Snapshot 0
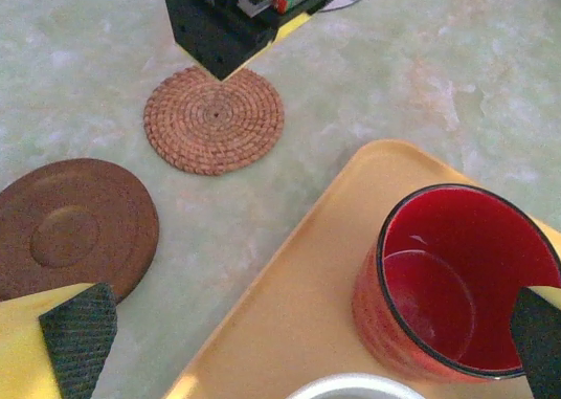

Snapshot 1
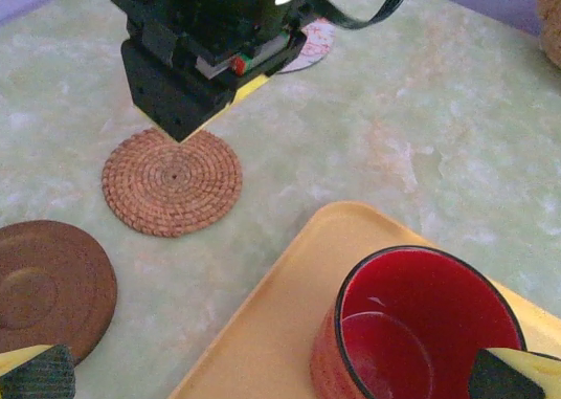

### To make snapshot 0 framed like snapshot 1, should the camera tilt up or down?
up

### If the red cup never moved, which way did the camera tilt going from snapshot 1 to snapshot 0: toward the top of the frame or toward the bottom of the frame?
toward the bottom of the frame

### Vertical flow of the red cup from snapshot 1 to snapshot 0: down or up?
up

